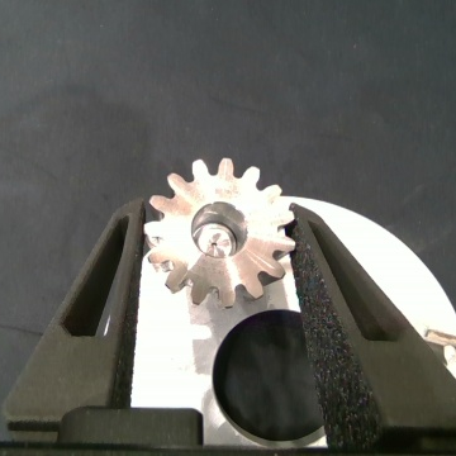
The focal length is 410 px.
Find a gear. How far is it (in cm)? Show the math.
Location: (219, 242)
Edges: (147, 235), (280, 230)
Span in pixels = √((280 − 147)² + (235 − 230)²) = 133 px
Actual span ≈ 3.4 cm
Depth = focal length × actual span / span in pixels = 410 × 3.4 / 133 = 10.5 cm
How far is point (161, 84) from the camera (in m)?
0.178
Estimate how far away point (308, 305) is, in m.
0.103
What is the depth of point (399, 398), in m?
0.067
